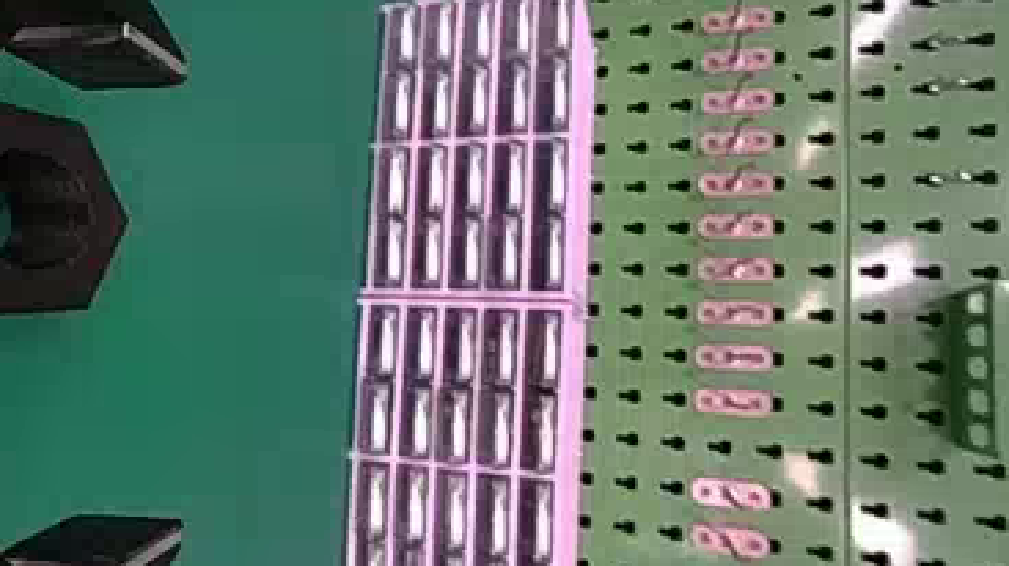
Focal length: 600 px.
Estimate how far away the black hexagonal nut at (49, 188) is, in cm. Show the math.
Physical size ≈ 8.3 cm
Edges: (47, 117), (53, 309)
Size in pixels = √((53 − 47)² + (309 − 117)²) = 192 px
Depth = focal length × physical size ÷ size in pixels = 600 × 8.3 ÷ 192 = 25.9 cm
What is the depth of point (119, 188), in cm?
34.3
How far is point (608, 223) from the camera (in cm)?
71.2
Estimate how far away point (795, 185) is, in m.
0.655
